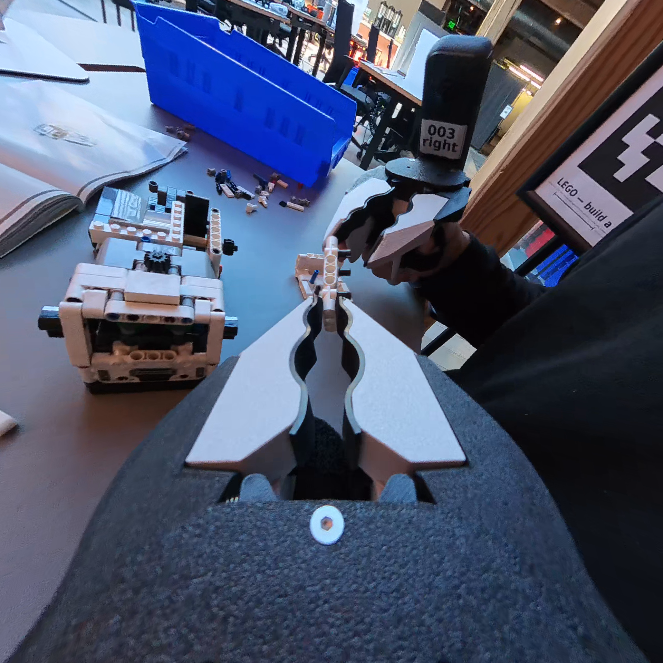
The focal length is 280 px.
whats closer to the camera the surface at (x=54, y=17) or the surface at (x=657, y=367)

The surface at (x=657, y=367)

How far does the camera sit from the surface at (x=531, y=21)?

About 462.1 centimetres

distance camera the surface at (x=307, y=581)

About 4.3 centimetres

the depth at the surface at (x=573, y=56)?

About 57.7 centimetres

